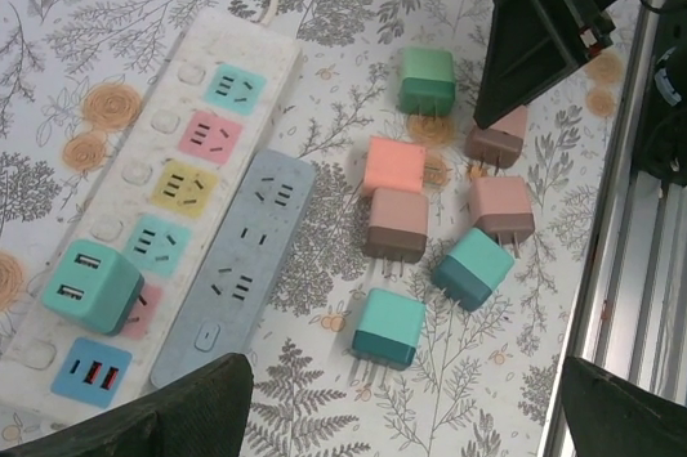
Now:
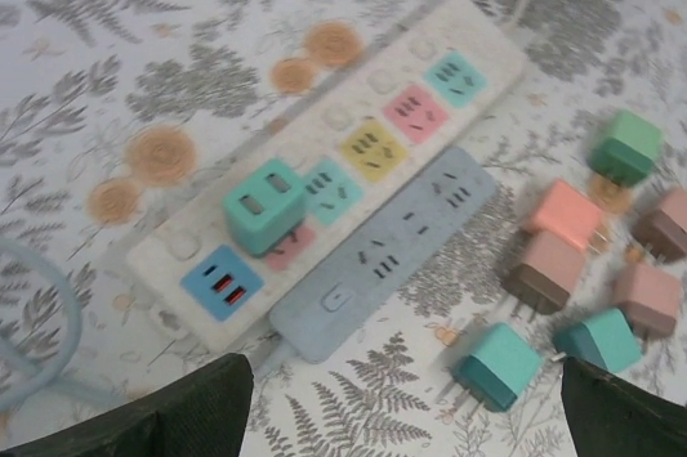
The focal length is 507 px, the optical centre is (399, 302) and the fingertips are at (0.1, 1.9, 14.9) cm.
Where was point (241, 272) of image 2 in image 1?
[106, 354]
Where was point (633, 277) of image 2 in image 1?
[478, 194]
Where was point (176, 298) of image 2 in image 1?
[53, 405]
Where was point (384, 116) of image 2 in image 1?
[181, 152]
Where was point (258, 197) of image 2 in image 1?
[72, 283]
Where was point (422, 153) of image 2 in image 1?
[231, 171]
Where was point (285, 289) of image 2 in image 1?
[155, 350]
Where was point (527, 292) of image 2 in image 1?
[388, 250]
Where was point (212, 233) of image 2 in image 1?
[62, 332]
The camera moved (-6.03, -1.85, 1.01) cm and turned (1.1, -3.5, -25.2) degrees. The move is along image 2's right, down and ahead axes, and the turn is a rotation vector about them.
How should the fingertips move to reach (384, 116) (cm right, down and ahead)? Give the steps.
Same point in image 1: (181, 152)
Lens distortion: small
Corrected for the turn = (181, 152) rotated by (-1.1, 3.5, 25.2) degrees = (297, 95)
Shift in x = 297 - 384 = -87 px
Pixels from centre = 297 - 399 = -102 px
Depth = (focal length × move right - pixels from centre × move ahead) / shift = (507 × (-6.03) - (-102) × 1.01) / (-87) = (-3057.21 - (-103.02)) / (-87) = -2954.19 / (-87) = 34.0 cm
Right of the camera = (x - centre x) × depth / focal length = (384 - 399) × 34.0 / 507 = -1.0 cm
Down from the camera = (y - centre y) × depth / focal length = (116 - 302) × 34.0 / 507 = -12.5 cm
From the fingertips = (right, down, depth) - fingertips = (-1.0, -12.5, 34.0) - (0.1, 1.9, 14.9) = (-1.1, -14.4, 19.1) cm
Between the fingers? no
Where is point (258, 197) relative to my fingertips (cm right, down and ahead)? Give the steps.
Same point in image 1: (72, 283)
Lens distortion: small
Corrected for the turn = (72, 283) rotated by (-1.1, 3.5, 25.2) degrees = (149, 167)
Shift in x = 149 - 258 = -109 px
Pixels from centre = 149 - 399 = -250 px
Depth = (focal length × move right - pixels from centre × move ahead) / shift = (507 × (-6.03) - (-250) × 1.01) / (-109) = (-3057.21 - (-252.5)) / (-109) = -2804.71 / (-109) = 25.7 cm
Right of the camera = (x - centre x) × depth / focal length = (258 - 399) × 25.7 / 507 = -7.1 cm
Down from the camera = (y - centre y) × depth / focal length = (197 - 302) × 25.7 / 507 = -5.3 cm
From the fingertips = (right, down, depth) - fingertips = (-7.1, -5.3, 25.7) - (0.1, 1.9, 14.9) = (-7.2, -7.2, 10.8) cm
Between the fingers? no
